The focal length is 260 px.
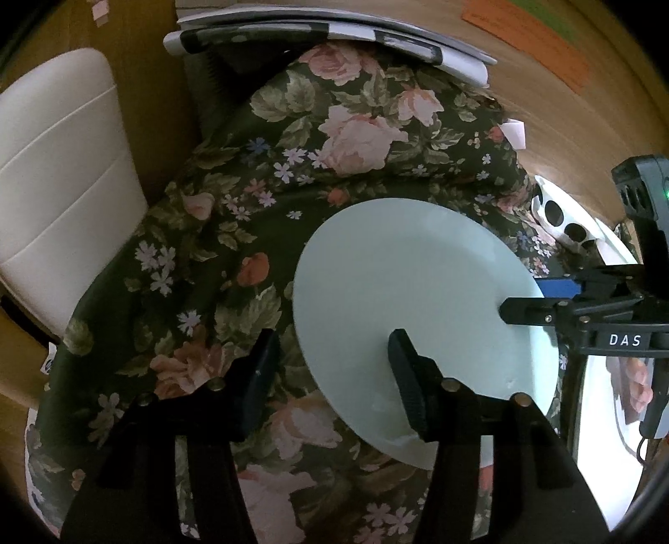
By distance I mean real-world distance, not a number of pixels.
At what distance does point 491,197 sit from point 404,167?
142mm

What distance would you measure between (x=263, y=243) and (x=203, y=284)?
0.164 feet

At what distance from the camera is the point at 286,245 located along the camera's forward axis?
16.4cm

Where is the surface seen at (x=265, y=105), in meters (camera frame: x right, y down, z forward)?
(-0.042, -0.102, 0.132)

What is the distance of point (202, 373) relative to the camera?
0.116 m

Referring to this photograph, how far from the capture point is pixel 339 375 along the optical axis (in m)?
0.105

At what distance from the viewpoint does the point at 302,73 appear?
12.1 centimetres

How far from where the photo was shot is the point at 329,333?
115 millimetres

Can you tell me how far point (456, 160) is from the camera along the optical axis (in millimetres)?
181

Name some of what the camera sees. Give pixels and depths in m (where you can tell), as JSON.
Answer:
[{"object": "cream chair", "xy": [54, 188]}, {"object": "pale green plate", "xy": [413, 301], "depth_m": 0.143}, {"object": "floral tablecloth", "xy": [259, 201], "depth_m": 0.182}]

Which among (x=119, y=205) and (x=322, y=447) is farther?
(x=322, y=447)

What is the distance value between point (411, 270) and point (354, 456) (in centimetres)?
11.2

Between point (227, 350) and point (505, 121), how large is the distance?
1.059 feet

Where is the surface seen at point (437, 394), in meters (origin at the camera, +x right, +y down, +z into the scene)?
(0.033, 0.040, 0.071)

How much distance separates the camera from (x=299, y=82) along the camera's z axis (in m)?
0.125

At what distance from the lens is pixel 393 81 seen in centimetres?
13.3

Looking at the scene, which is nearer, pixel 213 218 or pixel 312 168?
pixel 213 218
